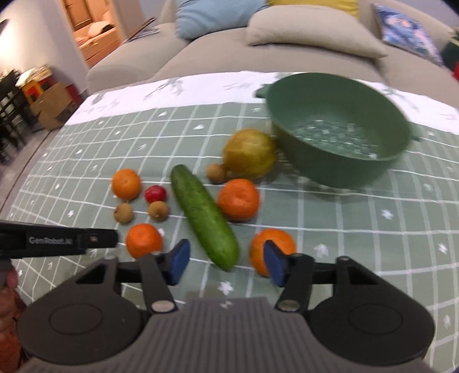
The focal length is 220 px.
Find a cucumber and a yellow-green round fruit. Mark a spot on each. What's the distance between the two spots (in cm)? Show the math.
Cucumber: at (209, 224), depth ~ 21.7 cm
Yellow-green round fruit: at (249, 152), depth ~ 23.7 cm
Offset across the image ~ 8.9 cm
Depth offset = 23.7 - 21.7 = 2.0 cm
Total distance = sqrt(offset across the image**2 + depth offset**2) = sqrt(8.9**2 + 2.0**2) = 9.1 cm
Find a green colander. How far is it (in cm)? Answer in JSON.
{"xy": [337, 128], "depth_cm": 31.3}
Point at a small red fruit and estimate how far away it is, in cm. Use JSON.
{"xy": [155, 193], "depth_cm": 27.1}
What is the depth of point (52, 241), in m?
0.101
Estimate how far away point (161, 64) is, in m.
0.670
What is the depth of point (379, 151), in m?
0.259
